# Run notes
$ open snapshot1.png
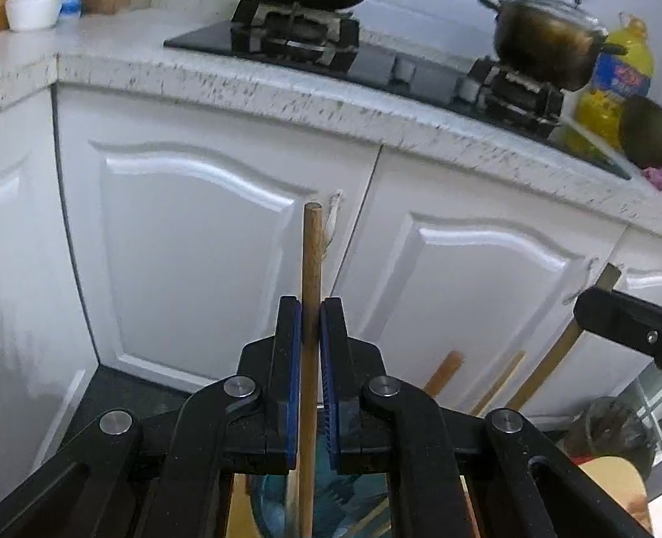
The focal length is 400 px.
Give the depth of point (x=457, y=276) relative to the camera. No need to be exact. 58 centimeters from the camera.
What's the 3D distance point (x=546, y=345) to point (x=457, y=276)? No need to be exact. They're about 30 centimeters apart.
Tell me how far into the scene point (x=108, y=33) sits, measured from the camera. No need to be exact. 45 centimeters from the camera.
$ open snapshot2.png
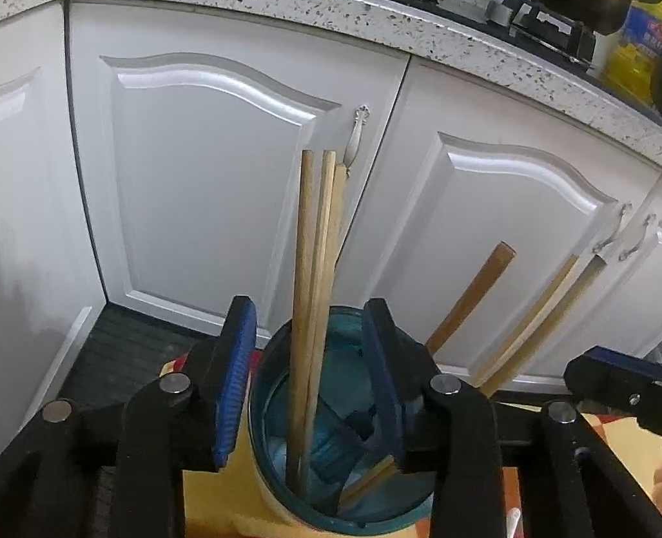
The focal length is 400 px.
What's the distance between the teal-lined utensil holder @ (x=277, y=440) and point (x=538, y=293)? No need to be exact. 59 centimeters or so.
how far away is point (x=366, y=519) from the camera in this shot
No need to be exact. Close to 17 centimeters.
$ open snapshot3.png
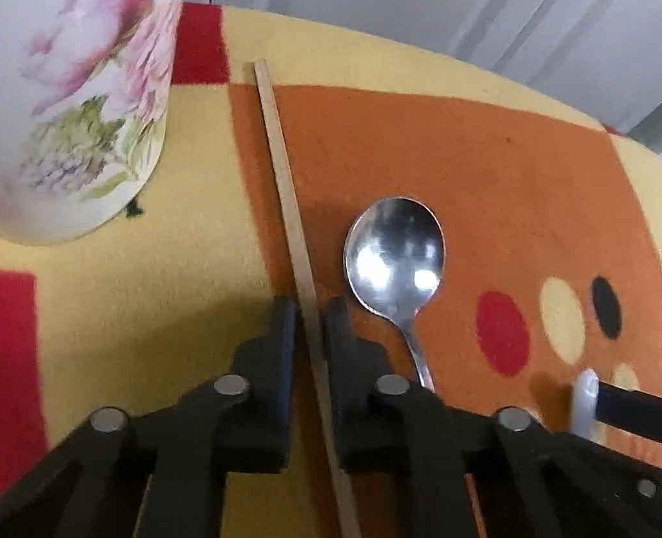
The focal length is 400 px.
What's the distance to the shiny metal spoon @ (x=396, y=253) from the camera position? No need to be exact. Roughly 13 centimeters.
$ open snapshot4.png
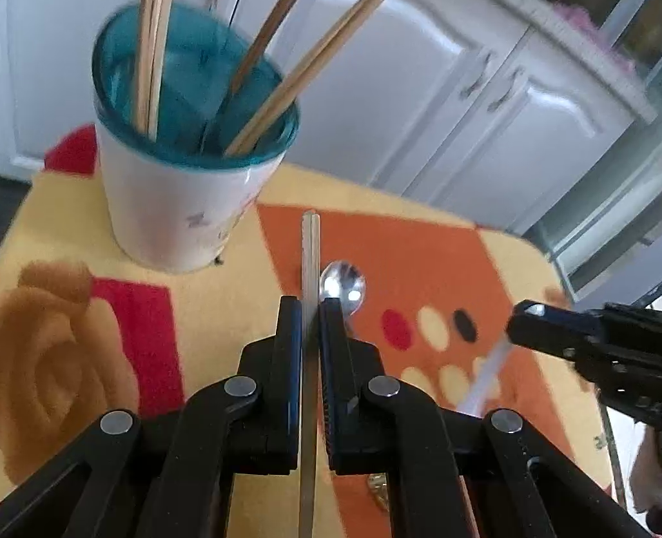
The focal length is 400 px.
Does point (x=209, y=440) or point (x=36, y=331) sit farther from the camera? Point (x=36, y=331).
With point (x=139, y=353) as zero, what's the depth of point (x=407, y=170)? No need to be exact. Estimated 55 centimeters.
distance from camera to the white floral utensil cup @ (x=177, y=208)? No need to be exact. The white floral utensil cup @ (x=177, y=208) sits about 19 centimeters away.
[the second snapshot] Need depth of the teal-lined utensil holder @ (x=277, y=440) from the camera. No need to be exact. The teal-lined utensil holder @ (x=277, y=440) sits about 21 centimeters away.
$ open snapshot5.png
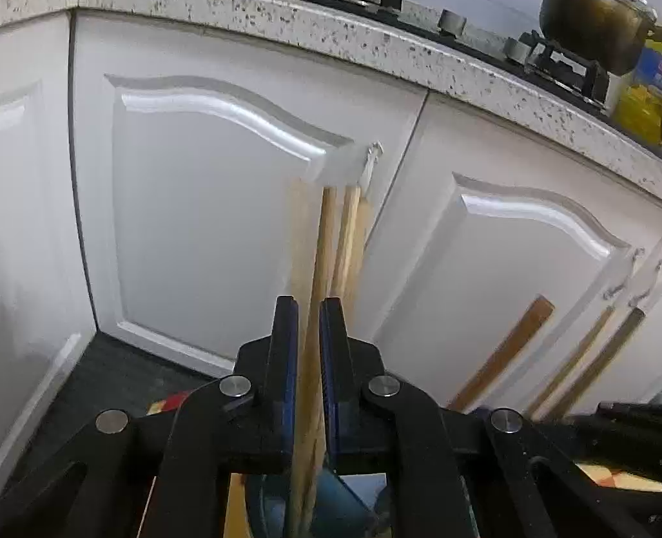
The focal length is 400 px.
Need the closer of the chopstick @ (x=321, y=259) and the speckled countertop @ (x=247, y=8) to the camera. The chopstick is nearer.
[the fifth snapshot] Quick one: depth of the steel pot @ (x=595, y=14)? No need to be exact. 44 centimeters.
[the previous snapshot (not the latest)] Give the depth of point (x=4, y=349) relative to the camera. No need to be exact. Its depth is about 17 centimeters.
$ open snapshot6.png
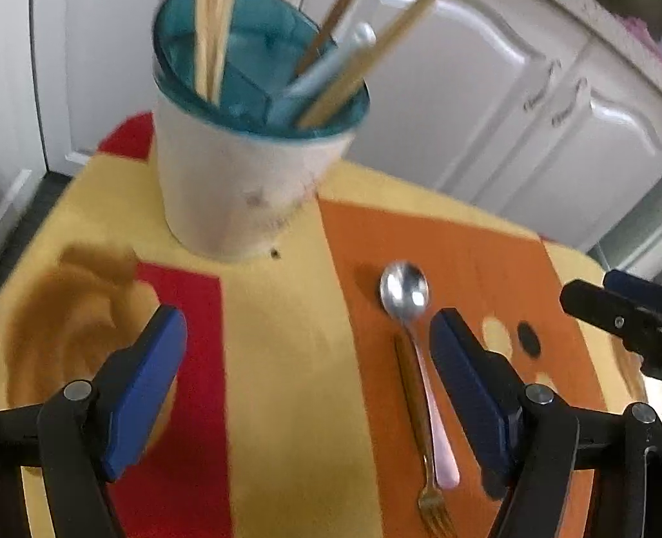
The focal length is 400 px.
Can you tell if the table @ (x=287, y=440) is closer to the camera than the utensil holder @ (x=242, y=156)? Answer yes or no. no
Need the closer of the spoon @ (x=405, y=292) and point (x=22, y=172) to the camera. The spoon @ (x=405, y=292) is in front.
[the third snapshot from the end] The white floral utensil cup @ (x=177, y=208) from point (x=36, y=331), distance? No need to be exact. Somewhere around 12 centimeters.
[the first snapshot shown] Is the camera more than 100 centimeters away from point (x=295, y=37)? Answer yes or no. no
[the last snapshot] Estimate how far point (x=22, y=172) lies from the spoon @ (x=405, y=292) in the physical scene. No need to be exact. Roughly 76 centimeters.
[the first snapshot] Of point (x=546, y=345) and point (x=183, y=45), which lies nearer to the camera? It's point (x=183, y=45).
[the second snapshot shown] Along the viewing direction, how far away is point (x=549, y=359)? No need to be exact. Maybe 80 centimeters.
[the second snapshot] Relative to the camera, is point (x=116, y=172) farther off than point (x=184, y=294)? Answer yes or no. no
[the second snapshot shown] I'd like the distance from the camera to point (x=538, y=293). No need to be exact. Approximately 64 centimeters.
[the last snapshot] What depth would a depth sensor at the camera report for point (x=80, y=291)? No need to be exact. 20 centimeters or so.
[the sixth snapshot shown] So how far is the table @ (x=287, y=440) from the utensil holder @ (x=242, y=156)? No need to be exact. approx 15 centimeters
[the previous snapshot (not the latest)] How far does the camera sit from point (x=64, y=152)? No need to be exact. It's roughly 46 centimeters from the lens.
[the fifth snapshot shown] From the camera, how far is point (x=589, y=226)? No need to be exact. I'd say 46 centimeters.
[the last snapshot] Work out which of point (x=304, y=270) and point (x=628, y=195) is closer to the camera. Pretty sure it's point (x=304, y=270).
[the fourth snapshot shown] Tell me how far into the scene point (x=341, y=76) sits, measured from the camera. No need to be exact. About 57 centimeters.
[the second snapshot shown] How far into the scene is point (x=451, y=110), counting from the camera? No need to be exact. 43 centimeters.
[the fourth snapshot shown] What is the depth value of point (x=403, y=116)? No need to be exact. Looks like 66 centimeters.
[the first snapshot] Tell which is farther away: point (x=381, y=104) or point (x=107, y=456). Point (x=381, y=104) is the more distant one.
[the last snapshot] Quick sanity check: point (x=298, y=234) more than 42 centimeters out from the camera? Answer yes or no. no
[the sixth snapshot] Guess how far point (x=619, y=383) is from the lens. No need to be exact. Estimated at 33 centimeters.
